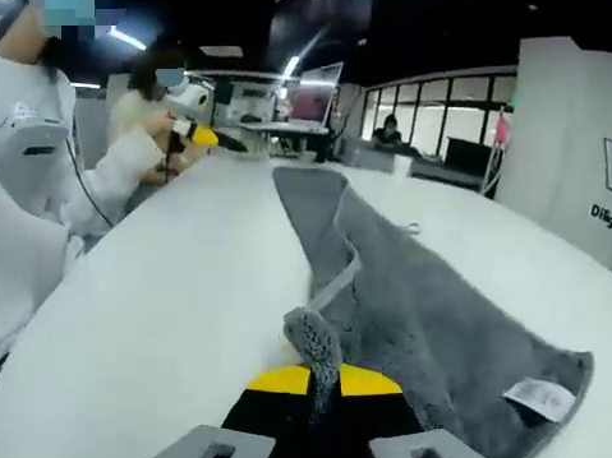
What depth would a depth sensor at the camera report for the spot at pixel x=357, y=116?
7.007 meters
Which one's further back, the spot at pixel x=360, y=120 or the spot at pixel x=332, y=44?
The spot at pixel x=360, y=120
I'd like the distance from the camera to the spot at pixel x=498, y=73.
2.759 meters
distance camera the spot at pixel x=276, y=384
0.089 meters
From the spot at pixel x=238, y=235, how far is the spot at pixel x=360, y=120?
7.603 meters
